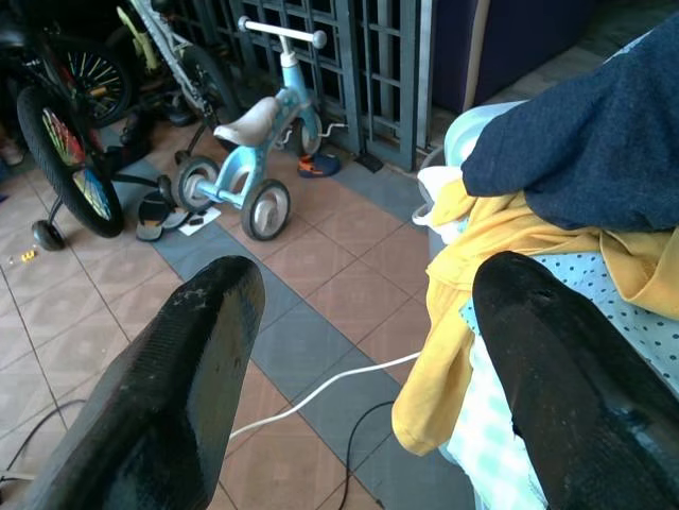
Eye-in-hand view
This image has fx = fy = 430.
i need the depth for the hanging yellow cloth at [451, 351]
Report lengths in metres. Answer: 0.307 metres
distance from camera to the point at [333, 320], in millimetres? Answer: 1051 millimetres
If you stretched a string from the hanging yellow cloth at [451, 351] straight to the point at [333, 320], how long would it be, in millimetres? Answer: 756 millimetres
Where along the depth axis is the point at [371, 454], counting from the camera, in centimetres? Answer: 84.6 centimetres
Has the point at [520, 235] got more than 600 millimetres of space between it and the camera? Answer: nope
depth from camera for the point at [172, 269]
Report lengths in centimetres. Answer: 122.5 centimetres
